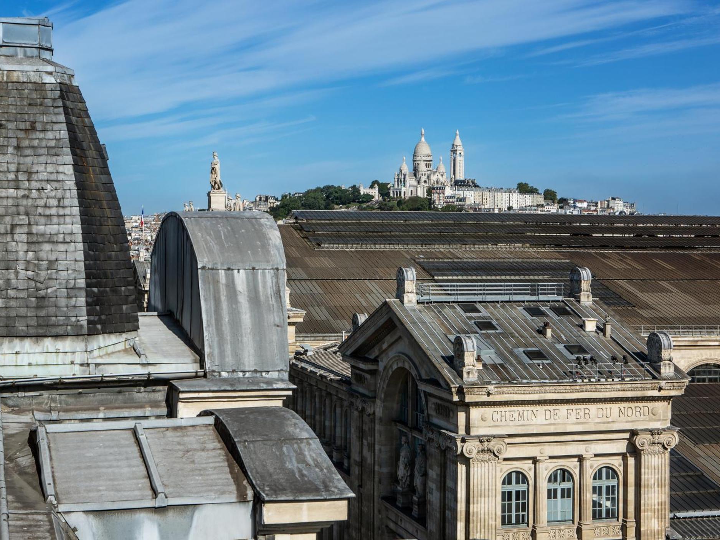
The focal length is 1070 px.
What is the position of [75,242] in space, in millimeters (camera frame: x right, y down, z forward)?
(-6725, -653, 25366)

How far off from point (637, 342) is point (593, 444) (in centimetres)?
675

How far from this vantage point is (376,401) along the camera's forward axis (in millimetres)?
55620

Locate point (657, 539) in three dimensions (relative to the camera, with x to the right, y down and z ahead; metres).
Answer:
(13.73, 12.43, 49.36)

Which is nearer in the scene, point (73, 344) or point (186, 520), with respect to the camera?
point (186, 520)

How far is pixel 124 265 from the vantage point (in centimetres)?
2659

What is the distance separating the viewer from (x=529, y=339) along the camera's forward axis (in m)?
52.2

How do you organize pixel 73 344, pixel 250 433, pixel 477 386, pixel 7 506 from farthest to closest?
1. pixel 477 386
2. pixel 73 344
3. pixel 250 433
4. pixel 7 506

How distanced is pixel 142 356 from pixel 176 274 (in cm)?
514

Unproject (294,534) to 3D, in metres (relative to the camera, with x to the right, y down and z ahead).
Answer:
(-1.09, 4.44, 18.02)

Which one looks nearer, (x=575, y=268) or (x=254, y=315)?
(x=254, y=315)

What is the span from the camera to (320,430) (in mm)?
67897

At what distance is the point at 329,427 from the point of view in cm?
6620

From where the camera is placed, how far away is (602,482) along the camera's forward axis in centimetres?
4916

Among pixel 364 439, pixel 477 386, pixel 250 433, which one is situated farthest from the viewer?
pixel 364 439

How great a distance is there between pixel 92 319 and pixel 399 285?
2947cm

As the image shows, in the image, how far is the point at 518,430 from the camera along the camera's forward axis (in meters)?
47.3

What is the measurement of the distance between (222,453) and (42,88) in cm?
1178

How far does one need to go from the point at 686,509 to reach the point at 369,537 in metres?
16.2

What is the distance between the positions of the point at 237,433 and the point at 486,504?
2946cm

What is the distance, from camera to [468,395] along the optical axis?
46.0 meters

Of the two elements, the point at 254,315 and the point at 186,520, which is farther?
the point at 254,315

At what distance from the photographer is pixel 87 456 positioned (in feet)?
60.4
